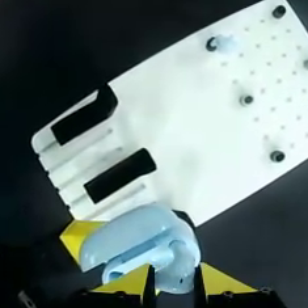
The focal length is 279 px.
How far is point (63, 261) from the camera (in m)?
0.264
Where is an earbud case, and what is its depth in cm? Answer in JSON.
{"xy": [136, 242], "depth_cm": 12.4}
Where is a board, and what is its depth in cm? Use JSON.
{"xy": [205, 117], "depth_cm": 25.0}
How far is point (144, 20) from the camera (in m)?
0.243
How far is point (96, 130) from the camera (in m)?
0.247
